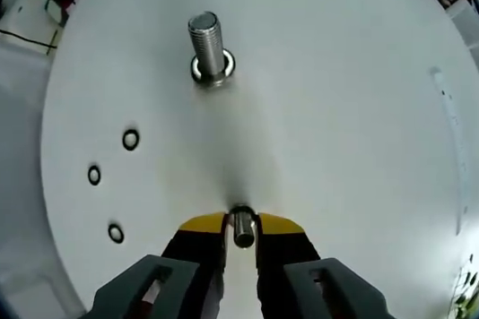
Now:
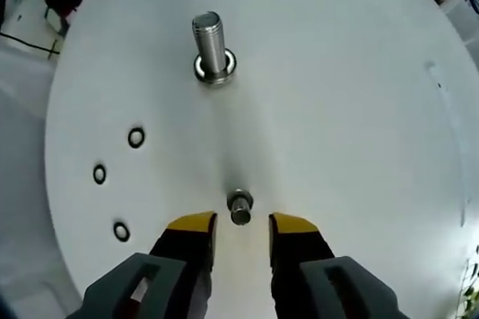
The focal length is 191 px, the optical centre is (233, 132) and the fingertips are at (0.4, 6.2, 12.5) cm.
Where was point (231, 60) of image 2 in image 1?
[230, 62]
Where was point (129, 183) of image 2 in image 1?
[124, 186]
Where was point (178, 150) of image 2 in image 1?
[173, 154]
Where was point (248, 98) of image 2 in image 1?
[247, 100]
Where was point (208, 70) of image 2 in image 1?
[205, 72]
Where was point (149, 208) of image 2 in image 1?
[143, 212]
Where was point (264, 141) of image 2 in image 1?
[264, 146]
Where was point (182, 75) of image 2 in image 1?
[179, 77]
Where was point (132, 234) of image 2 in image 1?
[125, 236]
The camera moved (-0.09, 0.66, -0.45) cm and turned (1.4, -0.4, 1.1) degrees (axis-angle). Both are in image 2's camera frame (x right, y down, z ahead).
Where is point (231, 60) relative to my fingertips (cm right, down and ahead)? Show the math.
Same point in image 1: (230, 62)
Lens distortion: small
With the camera's turn undone = (230, 62) rotated by (-1.4, 0.4, -1.1) degrees = (230, 67)
Disparity in y = 67 - 60 = 7 px, too small to triangulate
Estimated depth ~ 14.9 cm
Right of the camera ~ -0.1 cm
Down from the camera ~ -5.9 cm
Offset = (right, down, depth) - fingertips = (-0.1, -5.9, 14.9) - (0.4, 6.2, 12.5) = (-0.5, -12.1, 2.4) cm
Between the fingers? no
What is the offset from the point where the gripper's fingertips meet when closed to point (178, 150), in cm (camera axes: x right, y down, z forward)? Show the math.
Same point in image 1: (173, 154)
Lens distortion: small
With the camera's turn undone = (173, 154) rotated by (-1.4, 0.4, -1.1) degrees = (175, 160)
Disparity in y = 160 - 150 = 10 px
Pixels from centre = 160 - 132 = 28 px
Depth = (focal length * move down - pixels from centre * move ahead) / disparity = (191 * 0.66 - 28 * (-0.45)) / 10 = (126.06 - (-12.6)) / 10 = 138.66 / 10 = 13.9 cm
Right of the camera ~ -4.2 cm
Down from the camera ~ 1.4 cm
Offset = (right, down, depth) - fingertips = (-4.2, 1.4, 13.9) - (0.4, 6.2, 12.5) = (-4.6, -4.8, 1.4) cm
Between the fingers? no
